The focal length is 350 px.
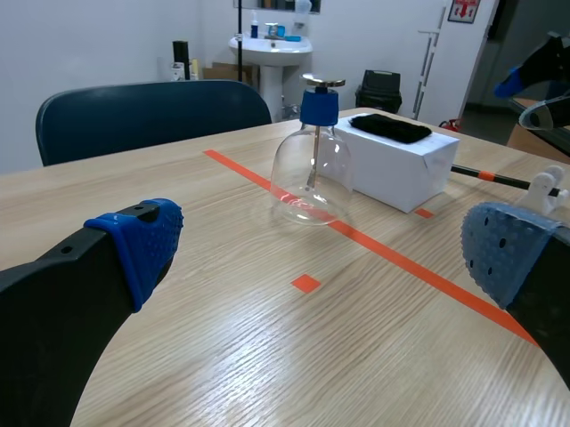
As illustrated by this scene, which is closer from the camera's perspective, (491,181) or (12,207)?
(12,207)

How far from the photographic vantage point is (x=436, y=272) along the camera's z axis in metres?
0.34

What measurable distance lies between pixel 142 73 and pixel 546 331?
2.01 metres

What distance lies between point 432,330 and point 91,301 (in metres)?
0.27

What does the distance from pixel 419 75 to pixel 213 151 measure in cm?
245.7

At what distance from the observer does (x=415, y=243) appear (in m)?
0.39

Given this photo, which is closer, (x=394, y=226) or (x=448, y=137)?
(x=394, y=226)

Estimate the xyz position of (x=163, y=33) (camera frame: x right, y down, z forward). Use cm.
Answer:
(-67.1, -100.7, 186.9)

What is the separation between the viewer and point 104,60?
5.026 feet

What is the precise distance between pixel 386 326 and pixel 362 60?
265.7 centimetres

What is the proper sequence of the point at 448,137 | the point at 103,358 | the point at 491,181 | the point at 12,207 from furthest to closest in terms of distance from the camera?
the point at 491,181
the point at 448,137
the point at 12,207
the point at 103,358

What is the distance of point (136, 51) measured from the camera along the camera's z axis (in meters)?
1.70

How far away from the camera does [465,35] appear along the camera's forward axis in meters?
2.40

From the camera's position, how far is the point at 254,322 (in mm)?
270

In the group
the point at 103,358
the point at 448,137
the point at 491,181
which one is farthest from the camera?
the point at 491,181

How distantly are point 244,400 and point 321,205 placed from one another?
219 millimetres

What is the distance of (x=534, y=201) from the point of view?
46.1 centimetres

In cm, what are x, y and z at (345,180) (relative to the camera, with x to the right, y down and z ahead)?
(6.2, -4.3, 38.2)

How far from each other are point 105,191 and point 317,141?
0.27 metres

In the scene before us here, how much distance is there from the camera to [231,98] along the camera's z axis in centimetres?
71.7

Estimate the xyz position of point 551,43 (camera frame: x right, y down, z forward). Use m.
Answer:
(0.313, -0.211, 0.412)

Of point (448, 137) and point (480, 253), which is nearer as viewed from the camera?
point (480, 253)

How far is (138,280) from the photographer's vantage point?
9.6 centimetres
